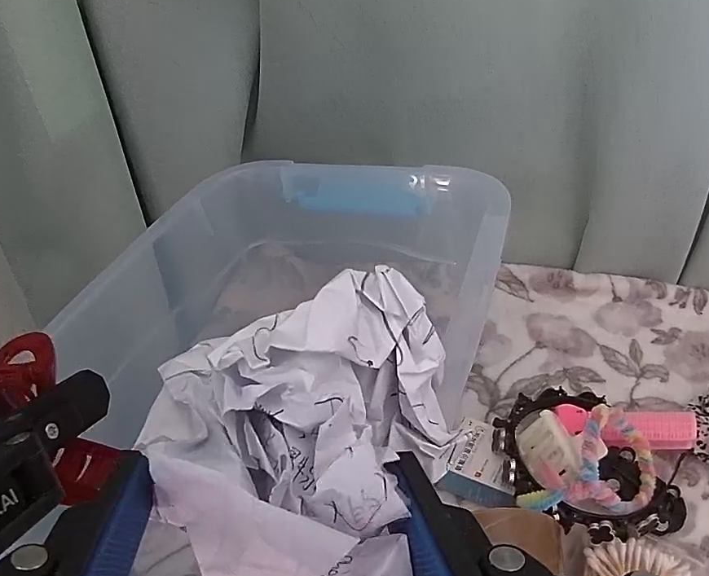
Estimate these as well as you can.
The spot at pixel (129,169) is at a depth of 385 millimetres.
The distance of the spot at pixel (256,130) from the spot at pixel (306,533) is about 375 millimetres.
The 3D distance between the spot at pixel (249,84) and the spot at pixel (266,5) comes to 78 millimetres.
